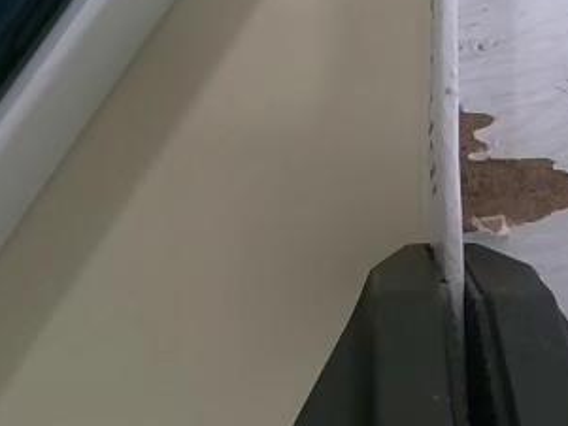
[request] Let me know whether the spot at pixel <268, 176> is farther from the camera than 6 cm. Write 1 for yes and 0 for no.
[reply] 1
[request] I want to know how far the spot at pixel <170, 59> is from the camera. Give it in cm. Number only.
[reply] 11.8
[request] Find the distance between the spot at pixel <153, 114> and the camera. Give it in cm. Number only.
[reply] 11.7
